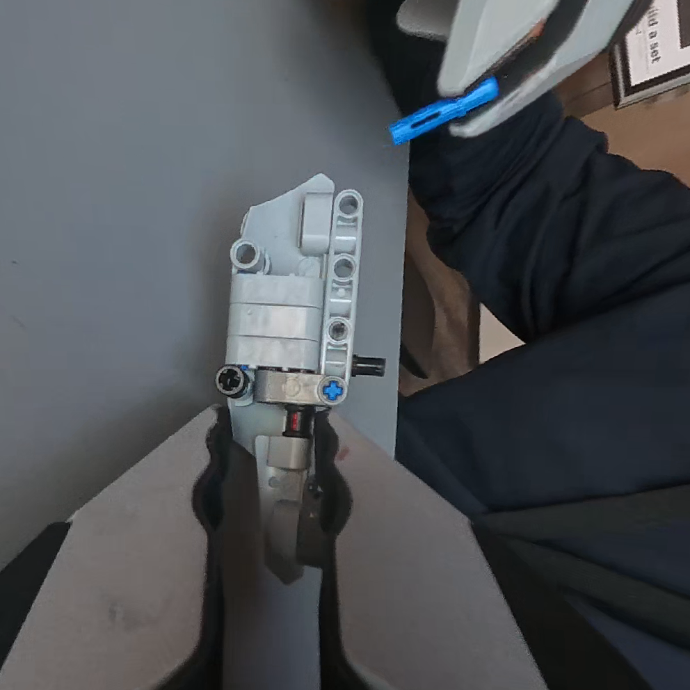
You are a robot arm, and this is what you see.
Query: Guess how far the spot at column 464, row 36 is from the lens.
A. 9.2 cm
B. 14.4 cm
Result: B. 14.4 cm
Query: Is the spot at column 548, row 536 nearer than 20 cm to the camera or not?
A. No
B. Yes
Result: A. No
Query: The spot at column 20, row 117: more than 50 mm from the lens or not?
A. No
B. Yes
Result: B. Yes
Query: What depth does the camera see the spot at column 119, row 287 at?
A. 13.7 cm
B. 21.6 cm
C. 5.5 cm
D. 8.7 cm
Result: A. 13.7 cm
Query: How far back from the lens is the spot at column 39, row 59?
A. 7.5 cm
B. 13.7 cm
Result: B. 13.7 cm
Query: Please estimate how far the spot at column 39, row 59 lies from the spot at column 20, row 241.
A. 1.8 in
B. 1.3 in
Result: A. 1.8 in
